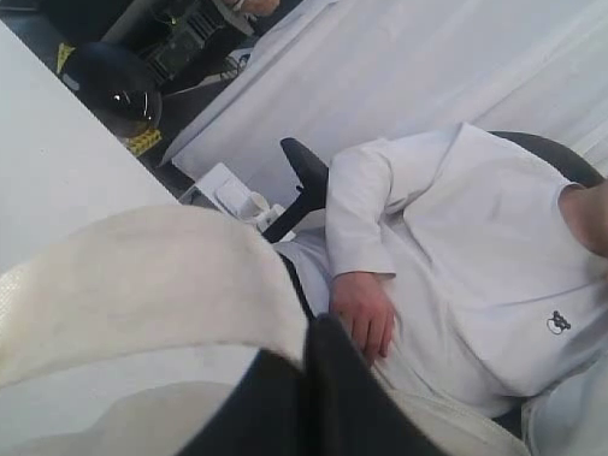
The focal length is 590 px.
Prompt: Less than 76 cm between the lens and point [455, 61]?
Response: no

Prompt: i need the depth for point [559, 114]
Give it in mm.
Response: Its depth is about 1740 mm.

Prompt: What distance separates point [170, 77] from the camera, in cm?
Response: Close to 224.7 cm.

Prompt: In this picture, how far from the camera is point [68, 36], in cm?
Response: Roughly 212.7 cm from the viewpoint.

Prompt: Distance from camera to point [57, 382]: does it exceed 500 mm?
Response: no

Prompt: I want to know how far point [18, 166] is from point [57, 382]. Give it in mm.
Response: That's roughly 171 mm.

